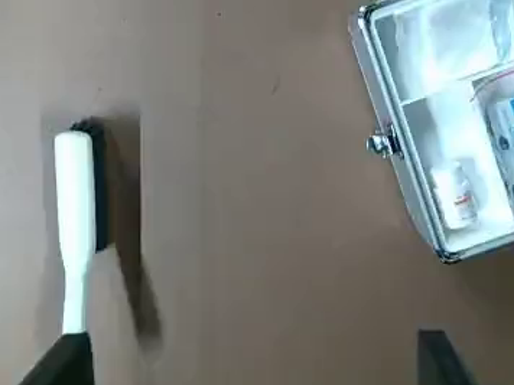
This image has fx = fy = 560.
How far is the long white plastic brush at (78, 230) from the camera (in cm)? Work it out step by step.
Actual span ≈ 4.2 cm
Edge pixels: (58, 232), (95, 230)
Span in pixels = √((95 - 58)² + (232 - 230)²) = 37 px
Distance = focal length · actual span / span in pixels = 560 · 4.2 / 37 = 63.6 cm
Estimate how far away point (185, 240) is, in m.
0.634
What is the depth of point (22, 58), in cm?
61.0
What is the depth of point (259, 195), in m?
0.628
